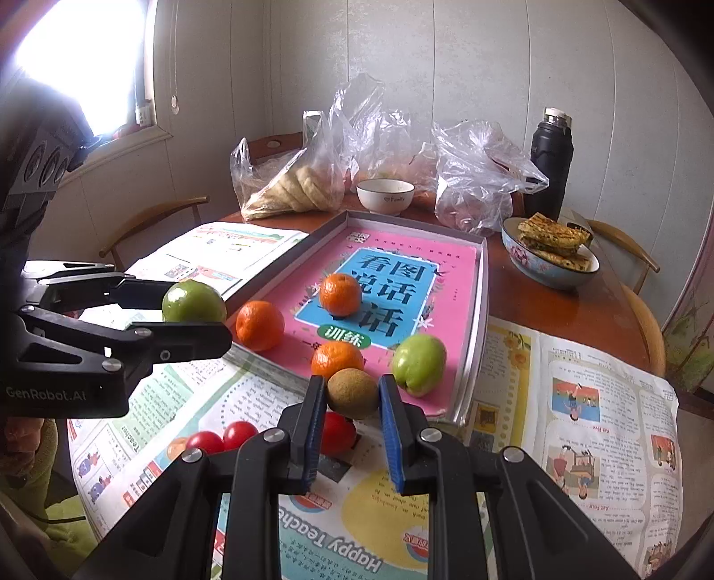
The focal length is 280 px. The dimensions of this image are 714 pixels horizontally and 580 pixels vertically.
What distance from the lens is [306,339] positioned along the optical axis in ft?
0.807

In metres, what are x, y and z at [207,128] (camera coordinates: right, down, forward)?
(-0.655, -0.817, 0.892)

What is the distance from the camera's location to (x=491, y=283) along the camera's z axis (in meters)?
0.335

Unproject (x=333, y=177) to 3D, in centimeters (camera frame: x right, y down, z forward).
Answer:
(-4.0, -26.4, 49.2)

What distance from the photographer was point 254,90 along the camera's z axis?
0.988 metres

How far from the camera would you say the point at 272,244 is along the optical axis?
424 mm

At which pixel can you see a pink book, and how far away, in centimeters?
[451, 263], 35.1 centimeters

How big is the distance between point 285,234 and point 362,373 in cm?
39.2

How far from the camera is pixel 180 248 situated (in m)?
0.439

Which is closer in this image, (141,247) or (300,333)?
(300,333)

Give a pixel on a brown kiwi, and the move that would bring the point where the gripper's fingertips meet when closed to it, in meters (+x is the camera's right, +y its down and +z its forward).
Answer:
(352, 393), offset (-0.002, -0.003, -0.019)

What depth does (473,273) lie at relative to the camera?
33.0cm

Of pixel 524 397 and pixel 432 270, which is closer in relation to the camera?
pixel 524 397

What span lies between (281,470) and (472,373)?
6.32 inches

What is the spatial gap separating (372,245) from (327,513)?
0.342 meters

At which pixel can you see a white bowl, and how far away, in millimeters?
(386, 196), 458 millimeters

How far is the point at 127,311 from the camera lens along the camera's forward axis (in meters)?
0.290

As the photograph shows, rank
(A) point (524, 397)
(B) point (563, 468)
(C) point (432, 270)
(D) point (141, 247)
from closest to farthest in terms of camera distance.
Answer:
(B) point (563, 468), (A) point (524, 397), (C) point (432, 270), (D) point (141, 247)

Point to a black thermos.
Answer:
(551,160)

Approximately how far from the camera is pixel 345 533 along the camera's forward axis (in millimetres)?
128

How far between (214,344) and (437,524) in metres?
0.118

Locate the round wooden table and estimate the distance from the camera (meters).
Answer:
(558, 307), 0.298 meters
